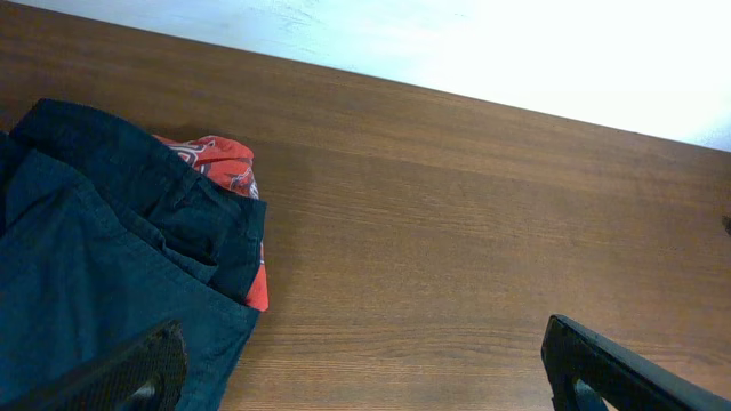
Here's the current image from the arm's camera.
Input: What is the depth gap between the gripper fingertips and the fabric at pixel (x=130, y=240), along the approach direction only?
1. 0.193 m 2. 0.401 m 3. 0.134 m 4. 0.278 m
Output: 1
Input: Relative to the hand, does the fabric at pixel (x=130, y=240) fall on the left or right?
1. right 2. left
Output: 2
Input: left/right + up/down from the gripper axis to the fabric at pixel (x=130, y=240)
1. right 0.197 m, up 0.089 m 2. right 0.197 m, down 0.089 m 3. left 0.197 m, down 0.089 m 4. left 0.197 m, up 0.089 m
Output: 3
